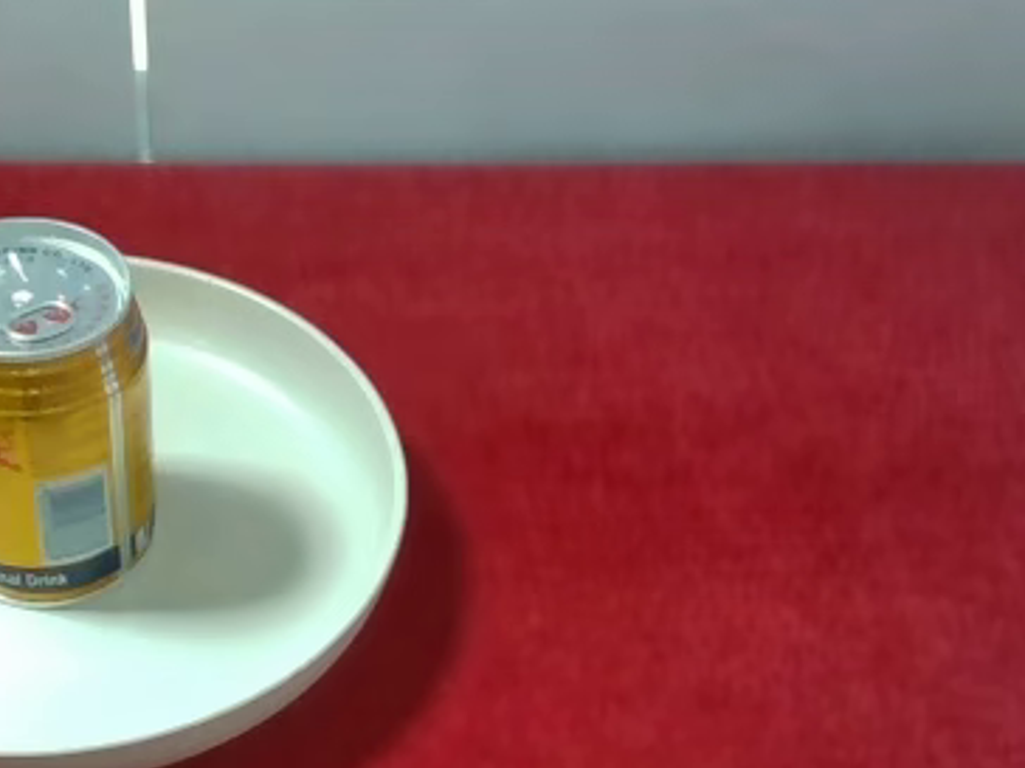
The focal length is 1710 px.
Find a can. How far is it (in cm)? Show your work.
Location: (29, 378)
Edges: (21, 219), (37, 604)
Span in pixels = √((37 − 21)² + (604 − 219)²) = 385 px
Real span ≈ 10.8 cm
Depth = focal length × real span / span in pixels = 1710 × 10.8 / 385 = 48.0 cm
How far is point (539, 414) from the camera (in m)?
0.57
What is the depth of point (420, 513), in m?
0.54
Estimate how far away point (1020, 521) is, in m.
0.55
